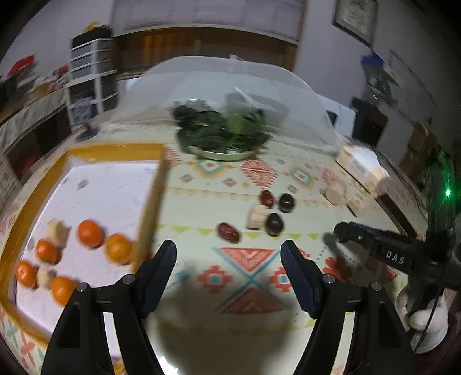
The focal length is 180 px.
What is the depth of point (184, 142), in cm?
31.9
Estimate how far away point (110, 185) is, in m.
0.24
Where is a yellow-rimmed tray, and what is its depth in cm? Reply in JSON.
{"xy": [150, 208], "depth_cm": 19.0}
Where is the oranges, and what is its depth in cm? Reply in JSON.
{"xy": [90, 233], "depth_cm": 15.4}
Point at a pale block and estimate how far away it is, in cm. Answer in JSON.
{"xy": [257, 216], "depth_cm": 21.3}
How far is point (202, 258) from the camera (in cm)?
19.0
